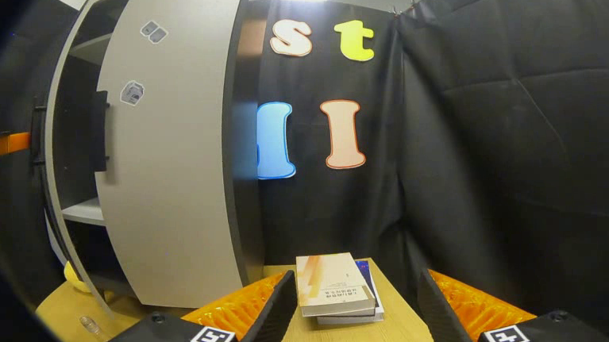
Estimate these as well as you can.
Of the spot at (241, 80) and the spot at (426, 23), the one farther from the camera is the spot at (426, 23).
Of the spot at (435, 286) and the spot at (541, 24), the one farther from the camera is the spot at (541, 24).
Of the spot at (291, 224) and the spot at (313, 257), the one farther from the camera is the spot at (291, 224).
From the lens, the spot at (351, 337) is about 482 mm away.
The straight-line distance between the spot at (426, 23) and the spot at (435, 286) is 1167 mm.
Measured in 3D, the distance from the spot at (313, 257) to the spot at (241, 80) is 600 mm.
